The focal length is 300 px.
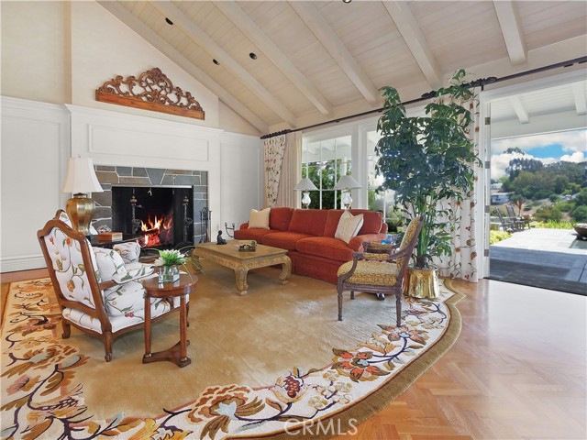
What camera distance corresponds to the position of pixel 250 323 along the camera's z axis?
2.78m

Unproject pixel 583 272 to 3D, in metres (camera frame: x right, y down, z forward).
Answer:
(4.36, 0.79, 4.58)

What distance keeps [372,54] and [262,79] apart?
7.39ft

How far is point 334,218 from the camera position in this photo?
4.79 m

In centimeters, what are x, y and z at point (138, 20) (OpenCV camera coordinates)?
(-278, -359, 549)

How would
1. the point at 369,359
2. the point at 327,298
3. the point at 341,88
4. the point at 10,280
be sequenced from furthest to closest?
1. the point at 341,88
2. the point at 10,280
3. the point at 327,298
4. the point at 369,359

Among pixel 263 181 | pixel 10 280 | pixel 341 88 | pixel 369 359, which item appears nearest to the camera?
pixel 369 359

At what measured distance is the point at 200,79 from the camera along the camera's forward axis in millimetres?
6367

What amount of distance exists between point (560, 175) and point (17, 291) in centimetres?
881

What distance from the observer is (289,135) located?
678 cm

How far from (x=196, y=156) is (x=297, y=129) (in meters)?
2.21

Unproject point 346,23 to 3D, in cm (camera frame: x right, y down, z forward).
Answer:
(72, -269, 416)

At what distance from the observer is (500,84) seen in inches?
155

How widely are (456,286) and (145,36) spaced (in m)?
6.68

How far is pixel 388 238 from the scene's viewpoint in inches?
158

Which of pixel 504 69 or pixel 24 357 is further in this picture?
pixel 504 69

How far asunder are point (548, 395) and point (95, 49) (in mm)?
6994

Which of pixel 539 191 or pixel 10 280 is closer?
pixel 10 280

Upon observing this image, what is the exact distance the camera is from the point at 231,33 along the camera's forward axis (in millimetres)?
5027

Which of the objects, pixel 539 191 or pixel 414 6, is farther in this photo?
pixel 539 191

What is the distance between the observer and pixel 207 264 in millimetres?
5281

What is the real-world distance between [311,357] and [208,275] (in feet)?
8.91

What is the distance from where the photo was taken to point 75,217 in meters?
3.51
